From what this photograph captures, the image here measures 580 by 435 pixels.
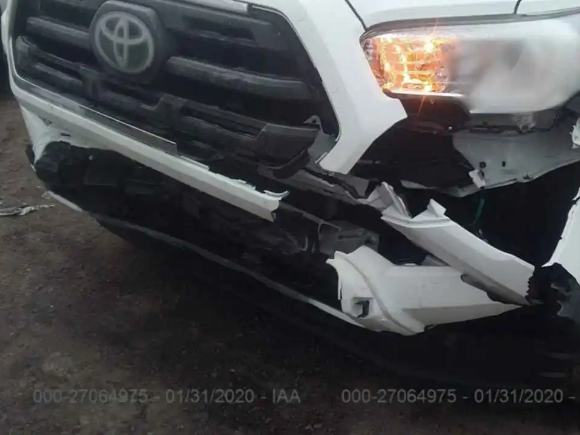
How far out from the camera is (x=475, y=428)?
2357 millimetres

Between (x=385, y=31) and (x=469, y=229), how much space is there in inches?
18.3

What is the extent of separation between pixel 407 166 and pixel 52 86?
1.08 metres

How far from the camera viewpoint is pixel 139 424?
2.37 m

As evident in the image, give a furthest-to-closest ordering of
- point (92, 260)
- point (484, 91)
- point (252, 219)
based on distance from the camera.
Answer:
1. point (92, 260)
2. point (252, 219)
3. point (484, 91)

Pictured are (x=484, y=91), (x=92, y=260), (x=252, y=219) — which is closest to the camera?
(x=484, y=91)

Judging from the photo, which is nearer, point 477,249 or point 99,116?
point 477,249

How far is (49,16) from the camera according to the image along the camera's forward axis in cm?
233

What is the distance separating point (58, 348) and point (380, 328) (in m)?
1.18

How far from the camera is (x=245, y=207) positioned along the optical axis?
1.97 m

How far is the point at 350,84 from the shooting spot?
173 cm

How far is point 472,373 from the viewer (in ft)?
7.13

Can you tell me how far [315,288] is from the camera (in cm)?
209

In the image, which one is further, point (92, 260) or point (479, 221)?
point (92, 260)

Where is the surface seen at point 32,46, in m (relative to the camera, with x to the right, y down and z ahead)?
(-0.71, -0.48, 2.41)

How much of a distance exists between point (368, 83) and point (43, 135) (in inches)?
46.9

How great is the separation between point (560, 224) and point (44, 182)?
1493 millimetres

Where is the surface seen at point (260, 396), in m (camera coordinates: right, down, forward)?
(-0.08, 0.50, 2.47)

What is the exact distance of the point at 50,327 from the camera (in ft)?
9.21

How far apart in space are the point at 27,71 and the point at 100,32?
1.48ft

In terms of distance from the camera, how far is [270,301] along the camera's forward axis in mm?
2320

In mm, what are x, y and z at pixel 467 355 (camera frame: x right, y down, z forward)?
(437, 338, 2125)

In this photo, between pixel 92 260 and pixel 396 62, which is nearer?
pixel 396 62
